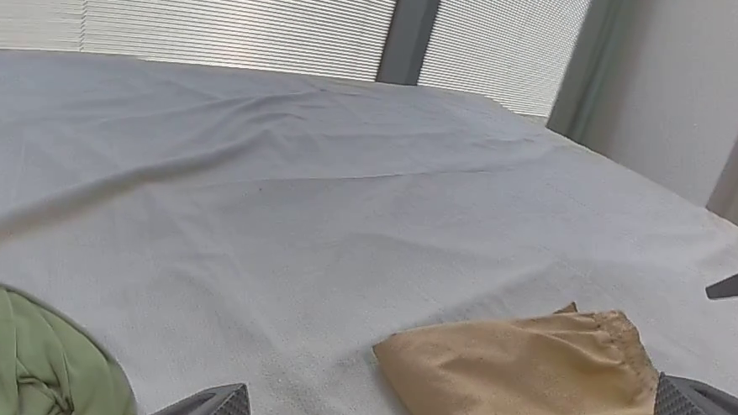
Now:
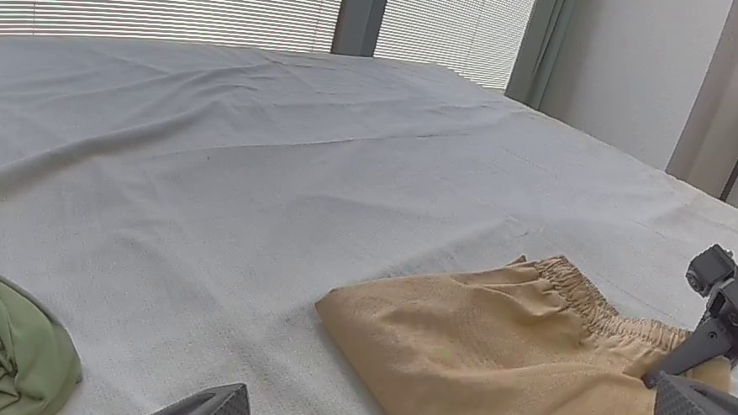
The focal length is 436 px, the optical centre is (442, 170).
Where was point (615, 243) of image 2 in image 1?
[662, 288]
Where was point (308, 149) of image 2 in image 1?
[357, 183]
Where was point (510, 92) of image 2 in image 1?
[552, 123]
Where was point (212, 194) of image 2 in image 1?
[264, 228]
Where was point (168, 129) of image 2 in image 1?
[220, 158]
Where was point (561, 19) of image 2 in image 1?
[604, 51]
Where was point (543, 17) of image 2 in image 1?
[586, 48]
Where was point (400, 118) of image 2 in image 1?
[446, 152]
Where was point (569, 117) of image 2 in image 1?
[611, 150]
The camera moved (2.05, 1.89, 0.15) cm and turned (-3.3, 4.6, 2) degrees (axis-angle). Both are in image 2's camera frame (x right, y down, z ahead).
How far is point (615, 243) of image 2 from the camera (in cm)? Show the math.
In image 1: (662, 288)
Lens distortion: too large to triangulate
Depth by eye ≈ 59.2 cm
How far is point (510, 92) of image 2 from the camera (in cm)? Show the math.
In image 1: (552, 123)
Lens distortion: small
Corrected for the turn = (552, 123) rotated by (3.3, -4.6, -2) degrees = (514, 95)
Parallax in x = 514 − 510 = 4 px, too small to triangulate
Depth by eye ≈ 217.0 cm
